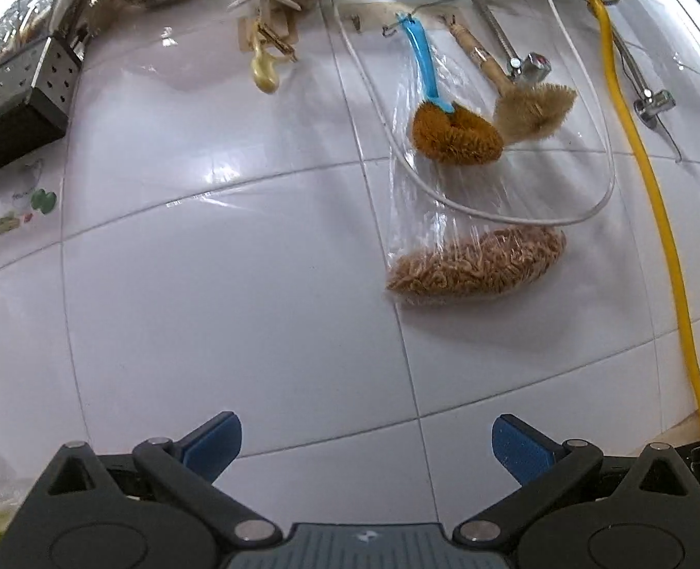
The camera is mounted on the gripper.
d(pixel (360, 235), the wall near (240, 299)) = 12.3 centimetres
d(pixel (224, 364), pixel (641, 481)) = 32.0 centimetres
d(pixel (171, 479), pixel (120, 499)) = 1.4 centimetres
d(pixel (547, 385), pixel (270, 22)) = 51.4 centimetres
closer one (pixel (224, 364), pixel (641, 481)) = pixel (641, 481)
